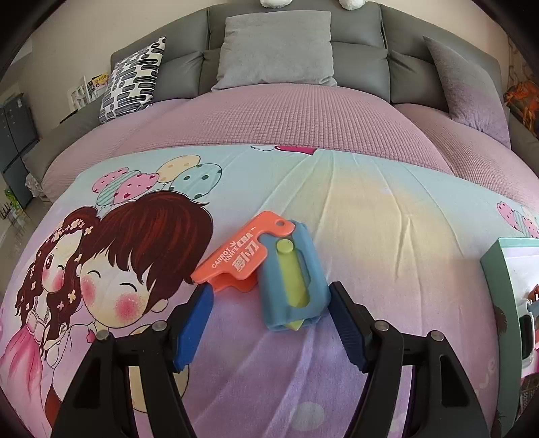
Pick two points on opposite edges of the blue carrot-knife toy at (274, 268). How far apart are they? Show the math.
Real size ≈ 6.9 cm
Edge pixels: (229, 240), (329, 303)
Size in the image = √((329 − 229)² + (303 − 240)²) = 118 px
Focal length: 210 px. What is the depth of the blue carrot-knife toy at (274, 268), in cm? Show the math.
Depth = focal length × real size / size in the image = 210 × 6.9 / 118 = 12.3 cm
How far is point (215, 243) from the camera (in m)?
0.150
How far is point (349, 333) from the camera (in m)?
0.079
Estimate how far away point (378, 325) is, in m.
0.072
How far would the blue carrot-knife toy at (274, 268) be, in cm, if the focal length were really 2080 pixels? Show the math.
Depth = focal length × real size / size in the image = 2080 × 6.9 / 118 = 121.6 cm
